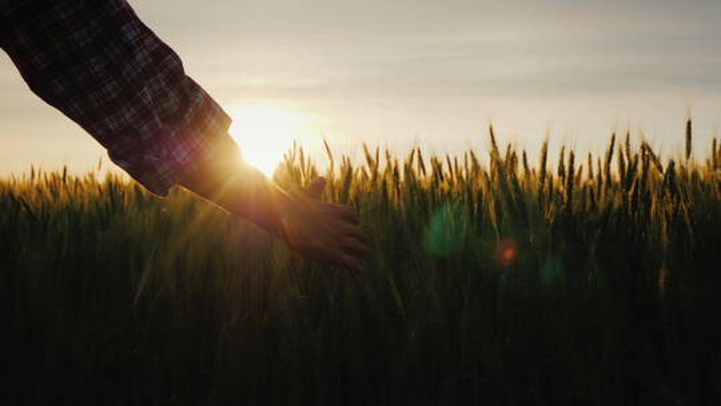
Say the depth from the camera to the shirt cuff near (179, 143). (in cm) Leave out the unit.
121

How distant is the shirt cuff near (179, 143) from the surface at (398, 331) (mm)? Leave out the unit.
390

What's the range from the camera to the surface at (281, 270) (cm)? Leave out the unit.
139

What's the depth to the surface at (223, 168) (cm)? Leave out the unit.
124

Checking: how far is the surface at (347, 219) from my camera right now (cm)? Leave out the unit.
134

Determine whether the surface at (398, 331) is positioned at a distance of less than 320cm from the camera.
Yep.

